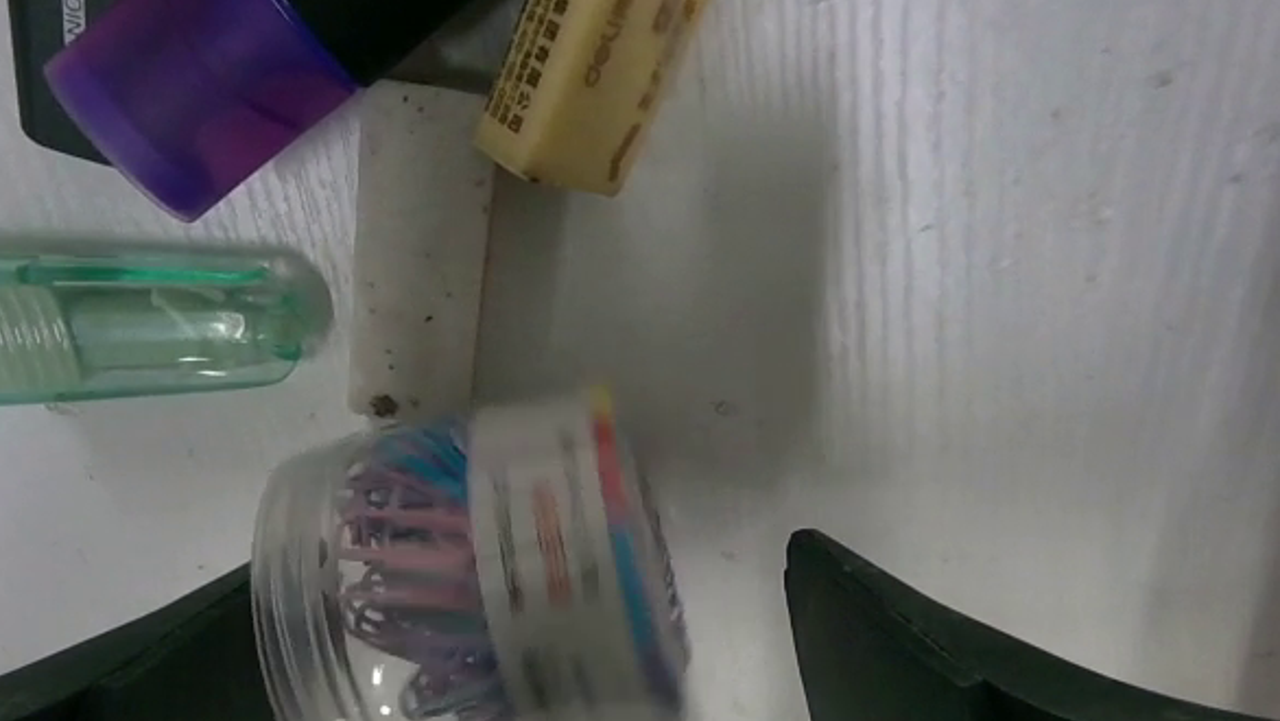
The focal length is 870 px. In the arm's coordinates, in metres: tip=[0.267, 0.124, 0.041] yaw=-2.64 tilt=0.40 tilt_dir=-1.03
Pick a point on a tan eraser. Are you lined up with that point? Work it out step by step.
Tan eraser: at (612, 12)
Going straight down, the gripper lands at: (555, 554)
Gap right in the image ≈ 0.009 m
Gap up in the image ≈ 0.084 m
Image right, in the arm's axes = (cos(yaw), sin(yaw)) = (cos(-2.64), sin(-2.64)) = (-0.877, -0.481)
Image up, in the arm's axes = (-sin(yaw), cos(yaw)) = (0.481, -0.877)
Move = gap right × image right + gap up × image up = 0.009 × (-0.877, -0.481) + 0.084 × (0.481, -0.877) = (0.033, -0.078) m
New position = tip + move = (0.267, 0.124) + (0.033, -0.078) = (0.300, 0.046) m
Length of the move = √(0.033² + (-0.078)²) = 0.085 m
Lined up (within 0.02 m)? 0.085 ≥ 0.02, so no
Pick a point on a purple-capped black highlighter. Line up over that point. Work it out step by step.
Purple-capped black highlighter: at (267, 16)
Going straight down, the gripper lands at: (555, 554)
Gap right in the image ≈ -0.034 m
Gap up in the image ≈ 0.084 m
Image right, in the arm's axes = (cos(yaw), sin(yaw)) = (cos(-2.64), sin(-2.64)) = (-0.877, -0.481)
Image up, in the arm's axes = (-sin(yaw), cos(yaw)) = (0.481, -0.877)
Move = gap right × image right + gap up × image up = -0.034 × (-0.877, -0.481) + 0.084 × (0.481, -0.877) = (0.070, -0.057) m
New position = tip + move = (0.267, 0.124) + (0.070, -0.057) = (0.337, 0.067) m
Length of the move = √(0.070² + (-0.057)²) = 0.090 m
Lined up already (within 0.02 m)? 0.090 ≥ 0.02, so no
